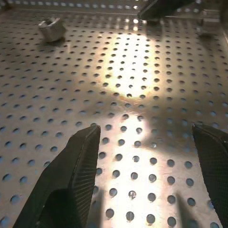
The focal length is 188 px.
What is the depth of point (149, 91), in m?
0.215
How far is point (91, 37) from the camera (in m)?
0.298
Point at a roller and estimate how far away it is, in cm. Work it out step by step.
Location: (52, 29)
Endpoints: (48, 18), (56, 41)
Apparent size = sqrt((56 - 48)^2 + (41 - 18)^2) = 24 px
Real size: about 3.5 cm
Depth = focal length * real size / apparent size = 188 * 3.5 / 24 = 27.4 cm
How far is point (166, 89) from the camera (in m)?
0.216
